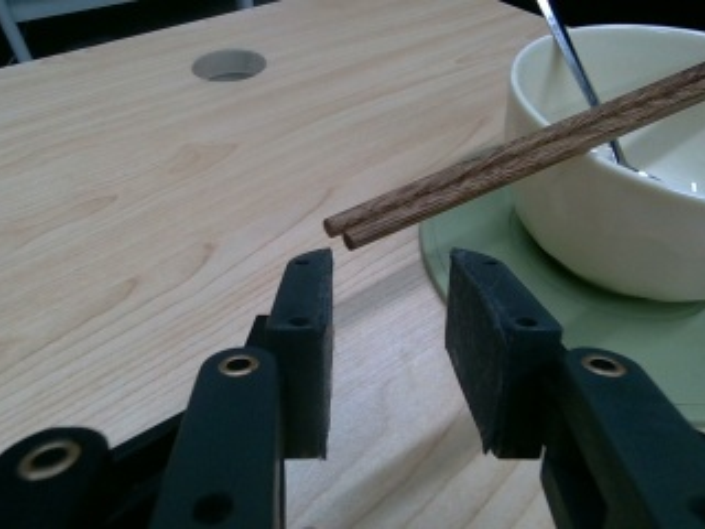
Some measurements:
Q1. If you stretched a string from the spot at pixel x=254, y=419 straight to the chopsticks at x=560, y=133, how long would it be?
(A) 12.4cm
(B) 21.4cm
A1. A

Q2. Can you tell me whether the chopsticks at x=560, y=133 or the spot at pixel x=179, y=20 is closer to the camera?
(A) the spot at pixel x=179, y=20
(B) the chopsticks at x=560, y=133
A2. B

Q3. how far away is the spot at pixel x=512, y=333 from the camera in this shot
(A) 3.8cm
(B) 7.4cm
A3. B

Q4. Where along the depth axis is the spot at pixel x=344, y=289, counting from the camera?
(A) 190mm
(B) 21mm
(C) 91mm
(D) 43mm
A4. A

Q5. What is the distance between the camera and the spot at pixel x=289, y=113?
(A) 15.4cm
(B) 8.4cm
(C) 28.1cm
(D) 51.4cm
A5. C

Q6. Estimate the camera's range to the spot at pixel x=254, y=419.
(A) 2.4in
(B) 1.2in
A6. A

